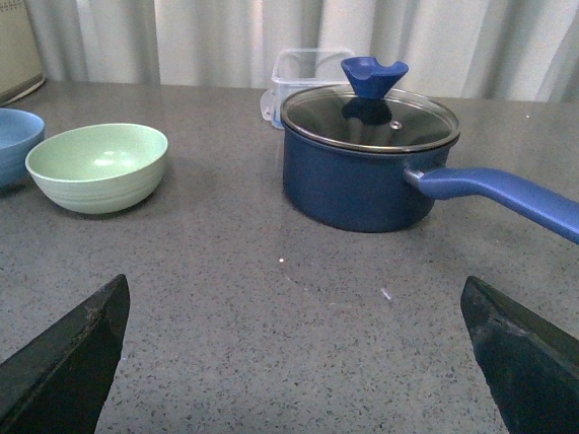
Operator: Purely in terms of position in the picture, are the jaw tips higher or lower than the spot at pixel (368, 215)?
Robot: In the picture, the jaw tips appear lower than the spot at pixel (368, 215).
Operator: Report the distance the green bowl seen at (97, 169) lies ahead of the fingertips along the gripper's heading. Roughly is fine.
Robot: Along the gripper's pointing direction, the green bowl seen at (97, 169) lies ahead of the fingertips by 0.34 metres.
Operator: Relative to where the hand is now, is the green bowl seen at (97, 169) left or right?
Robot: In this image, the green bowl seen at (97, 169) sits on the gripper's left.
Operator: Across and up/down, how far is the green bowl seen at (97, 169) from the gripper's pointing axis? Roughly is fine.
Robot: The in-plane displacement from the gripper axis to the green bowl seen at (97, 169) amounts to 0.19 metres to the left and 0.14 metres down.
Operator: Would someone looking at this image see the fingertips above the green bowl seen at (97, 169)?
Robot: No.
